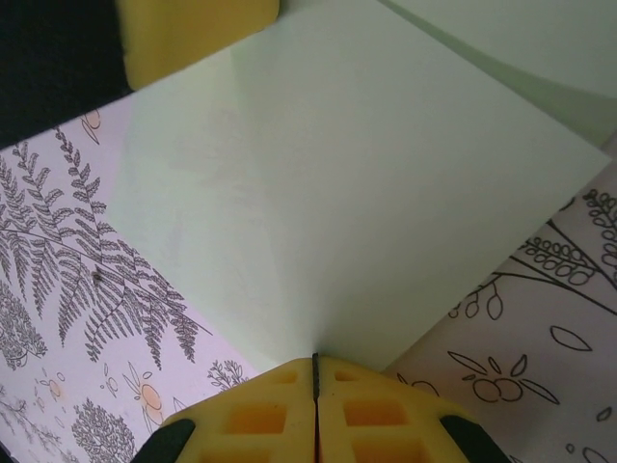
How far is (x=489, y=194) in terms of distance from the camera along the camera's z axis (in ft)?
0.213

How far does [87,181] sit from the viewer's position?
0.125m

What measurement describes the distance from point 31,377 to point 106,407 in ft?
0.227

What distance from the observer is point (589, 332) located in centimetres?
6.3

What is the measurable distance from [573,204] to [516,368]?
3.2 cm

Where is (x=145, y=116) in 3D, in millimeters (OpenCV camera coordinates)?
(-46, -32, 103)

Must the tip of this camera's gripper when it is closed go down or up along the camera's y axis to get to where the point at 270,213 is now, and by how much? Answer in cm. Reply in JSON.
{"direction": "up", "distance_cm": 4.0}

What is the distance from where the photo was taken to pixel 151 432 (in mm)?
146

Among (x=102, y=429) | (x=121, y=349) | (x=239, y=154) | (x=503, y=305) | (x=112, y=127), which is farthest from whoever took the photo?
(x=102, y=429)

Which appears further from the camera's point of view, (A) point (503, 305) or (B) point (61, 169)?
(B) point (61, 169)

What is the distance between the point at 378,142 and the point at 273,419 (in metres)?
0.056

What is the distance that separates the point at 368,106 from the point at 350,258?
31 mm

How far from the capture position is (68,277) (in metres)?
0.148

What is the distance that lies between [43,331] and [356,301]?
6.46 inches

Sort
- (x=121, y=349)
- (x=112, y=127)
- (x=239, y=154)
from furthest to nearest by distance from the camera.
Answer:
(x=121, y=349) > (x=112, y=127) > (x=239, y=154)

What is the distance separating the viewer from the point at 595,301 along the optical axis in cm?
6.1

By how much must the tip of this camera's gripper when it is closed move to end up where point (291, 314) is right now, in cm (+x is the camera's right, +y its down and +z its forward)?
(-0.6, -1.5, 0.1)

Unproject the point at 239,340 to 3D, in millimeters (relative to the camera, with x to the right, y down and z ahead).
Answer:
(-20, 31, 107)

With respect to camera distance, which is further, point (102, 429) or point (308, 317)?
point (102, 429)

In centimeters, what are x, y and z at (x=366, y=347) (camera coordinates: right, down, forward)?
(1.3, 2.6, 8.5)

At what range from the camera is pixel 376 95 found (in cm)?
7.0

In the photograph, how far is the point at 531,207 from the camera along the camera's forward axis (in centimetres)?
6.2

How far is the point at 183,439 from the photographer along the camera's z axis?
2.25 inches

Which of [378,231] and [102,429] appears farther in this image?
[102,429]

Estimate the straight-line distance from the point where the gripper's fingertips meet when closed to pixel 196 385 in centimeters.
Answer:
5.1

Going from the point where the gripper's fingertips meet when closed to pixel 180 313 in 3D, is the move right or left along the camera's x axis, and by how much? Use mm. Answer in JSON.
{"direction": "left", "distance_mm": 42}
